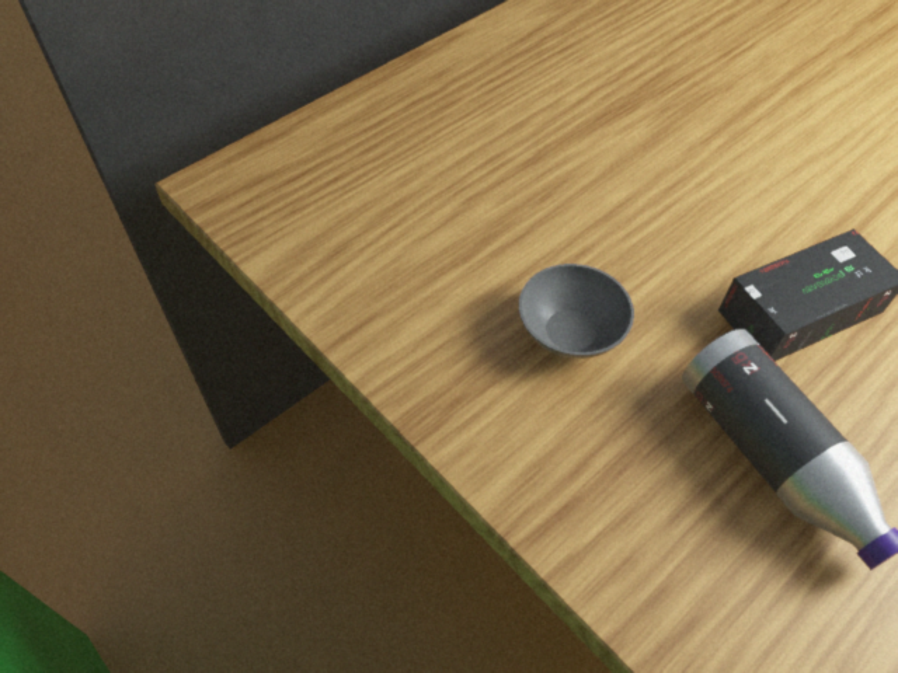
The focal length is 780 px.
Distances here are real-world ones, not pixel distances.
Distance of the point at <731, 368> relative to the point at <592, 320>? 0.127 m
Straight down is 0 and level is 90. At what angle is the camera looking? 35 degrees
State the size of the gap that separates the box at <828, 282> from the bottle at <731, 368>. 0.020 m
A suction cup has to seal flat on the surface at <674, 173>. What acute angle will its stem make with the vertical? 0 degrees
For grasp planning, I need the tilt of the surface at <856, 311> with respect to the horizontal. 90 degrees
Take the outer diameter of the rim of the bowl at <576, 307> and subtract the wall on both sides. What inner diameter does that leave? 0.086 m
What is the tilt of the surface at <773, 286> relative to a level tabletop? 0 degrees
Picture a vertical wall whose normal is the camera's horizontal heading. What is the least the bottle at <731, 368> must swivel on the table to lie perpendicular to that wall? 29 degrees
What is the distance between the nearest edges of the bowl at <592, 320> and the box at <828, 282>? 0.082 m
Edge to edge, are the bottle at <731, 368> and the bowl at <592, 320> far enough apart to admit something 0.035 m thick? yes
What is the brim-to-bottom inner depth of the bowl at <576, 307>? 0.030 m
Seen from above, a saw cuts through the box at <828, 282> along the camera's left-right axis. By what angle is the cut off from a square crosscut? 63 degrees
